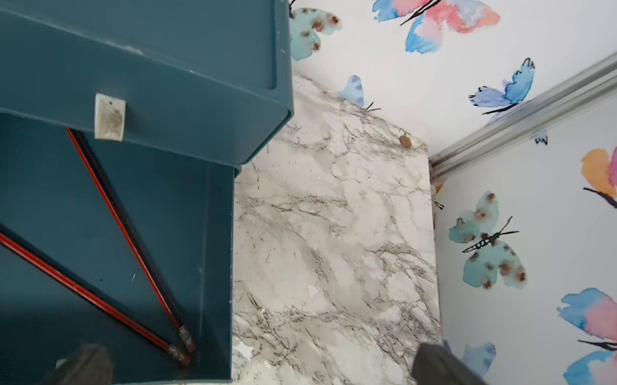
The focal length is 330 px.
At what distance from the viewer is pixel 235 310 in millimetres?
352

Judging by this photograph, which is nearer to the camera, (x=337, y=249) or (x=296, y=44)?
(x=337, y=249)

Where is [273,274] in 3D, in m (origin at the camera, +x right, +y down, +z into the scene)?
(-0.044, 0.089, 0.393)

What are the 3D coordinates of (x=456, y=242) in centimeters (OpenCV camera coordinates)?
(24.3, 7.8, 62.6)

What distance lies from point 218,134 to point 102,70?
0.072m

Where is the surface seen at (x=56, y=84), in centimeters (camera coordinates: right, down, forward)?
(-12.5, -5.0, 14.5)

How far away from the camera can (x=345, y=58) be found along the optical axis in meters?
0.534

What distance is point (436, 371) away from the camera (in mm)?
98

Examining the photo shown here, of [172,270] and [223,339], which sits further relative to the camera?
[172,270]

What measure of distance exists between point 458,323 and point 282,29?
1.722 ft

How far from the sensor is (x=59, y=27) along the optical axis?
0.393 ft

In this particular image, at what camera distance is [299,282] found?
41.0 centimetres

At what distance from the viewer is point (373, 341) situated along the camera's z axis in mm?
442

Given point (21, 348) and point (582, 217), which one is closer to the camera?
point (21, 348)

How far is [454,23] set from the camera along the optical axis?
1.570 feet

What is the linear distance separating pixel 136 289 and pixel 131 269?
15mm

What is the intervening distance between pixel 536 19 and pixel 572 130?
0.534 feet

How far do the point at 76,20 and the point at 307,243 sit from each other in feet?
1.145

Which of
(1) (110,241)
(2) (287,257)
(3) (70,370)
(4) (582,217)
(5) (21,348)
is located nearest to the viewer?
(3) (70,370)

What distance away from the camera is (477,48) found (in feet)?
1.655

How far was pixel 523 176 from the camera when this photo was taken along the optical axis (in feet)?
1.874

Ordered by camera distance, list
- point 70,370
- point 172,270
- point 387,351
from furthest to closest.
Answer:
point 387,351
point 172,270
point 70,370

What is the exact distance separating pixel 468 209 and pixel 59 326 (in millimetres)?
611
